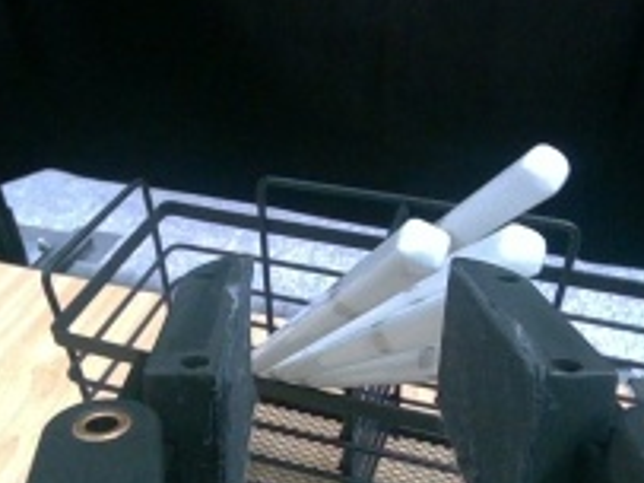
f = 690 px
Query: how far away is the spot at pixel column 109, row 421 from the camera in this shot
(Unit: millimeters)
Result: 70
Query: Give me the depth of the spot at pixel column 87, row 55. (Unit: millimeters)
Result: 1315
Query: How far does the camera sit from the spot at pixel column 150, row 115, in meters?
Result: 1.344
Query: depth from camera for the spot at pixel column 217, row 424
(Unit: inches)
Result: 2.9
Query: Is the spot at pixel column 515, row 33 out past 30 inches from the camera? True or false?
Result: true
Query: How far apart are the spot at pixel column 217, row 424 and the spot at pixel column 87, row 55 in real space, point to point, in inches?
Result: 53.8
